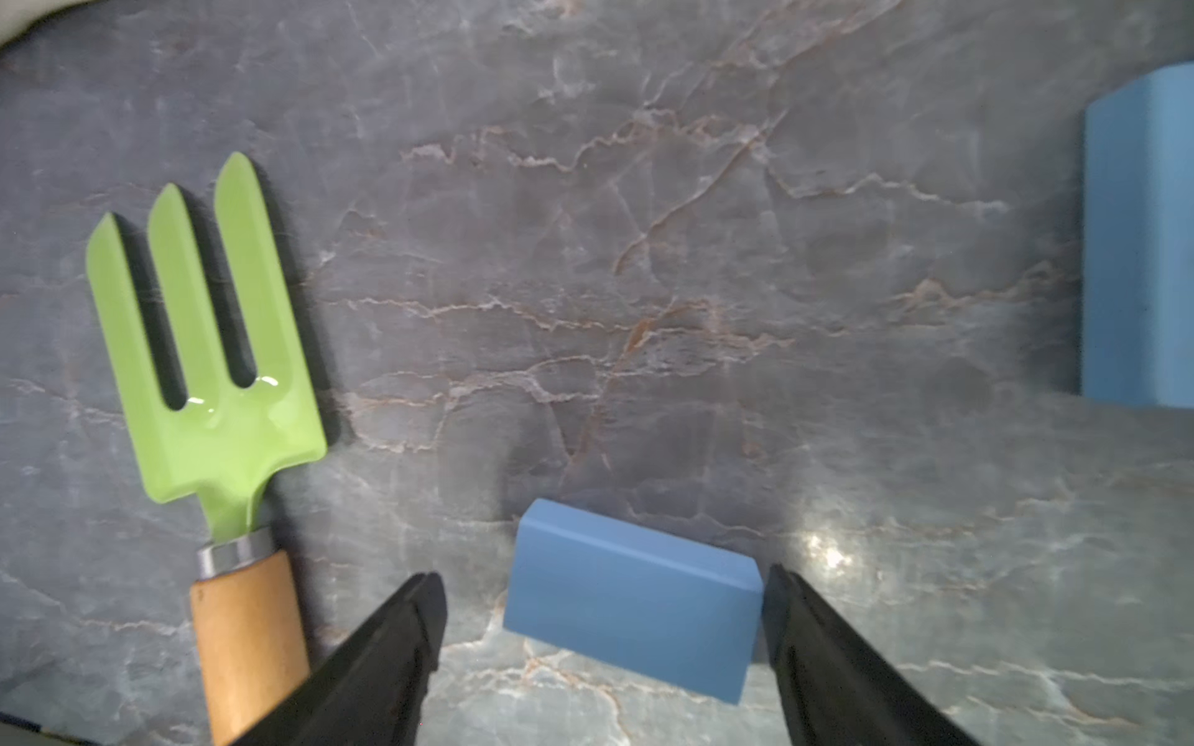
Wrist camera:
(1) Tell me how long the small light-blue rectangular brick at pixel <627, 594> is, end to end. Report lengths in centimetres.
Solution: 5.9 centimetres
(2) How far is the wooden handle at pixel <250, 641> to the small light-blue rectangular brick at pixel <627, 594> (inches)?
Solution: 3.9 inches
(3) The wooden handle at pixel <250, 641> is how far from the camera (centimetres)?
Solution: 11.0 centimetres
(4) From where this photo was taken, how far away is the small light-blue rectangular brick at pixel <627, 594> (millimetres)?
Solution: 101 millimetres
